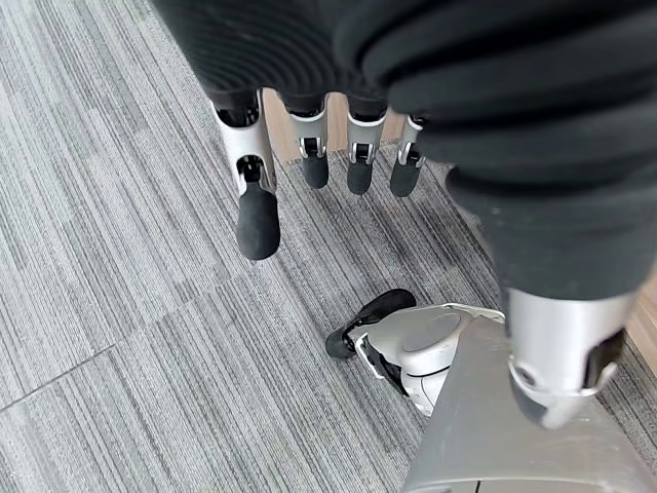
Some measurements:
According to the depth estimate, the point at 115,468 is 55.6 centimetres from the camera.
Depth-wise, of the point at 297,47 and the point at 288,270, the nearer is the point at 297,47.
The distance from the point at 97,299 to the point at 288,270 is 36.3 centimetres.
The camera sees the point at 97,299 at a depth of 60.3 centimetres.
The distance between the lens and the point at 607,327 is 6.5 centimetres.
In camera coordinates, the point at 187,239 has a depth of 61.9 centimetres.
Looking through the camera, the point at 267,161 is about 12.1 centimetres away.
